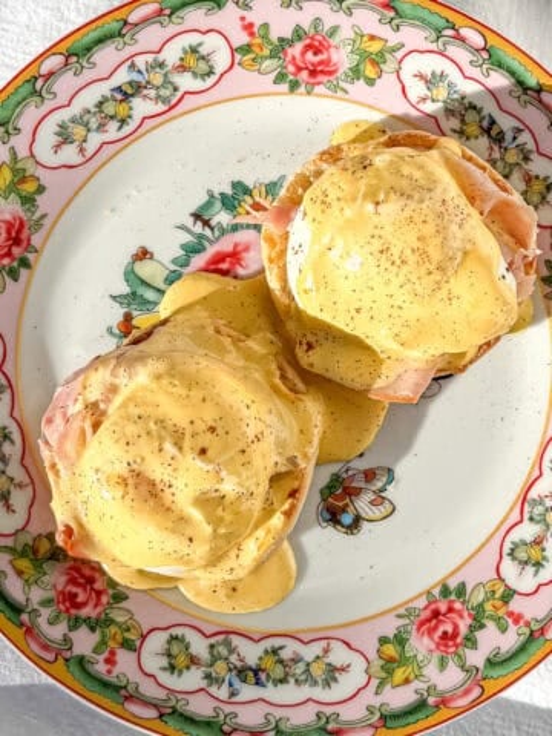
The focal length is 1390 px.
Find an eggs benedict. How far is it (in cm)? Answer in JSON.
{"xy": [197, 448], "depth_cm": 44.9}
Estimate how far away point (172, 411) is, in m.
0.450
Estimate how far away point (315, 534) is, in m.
0.525
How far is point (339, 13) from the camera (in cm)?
50.6
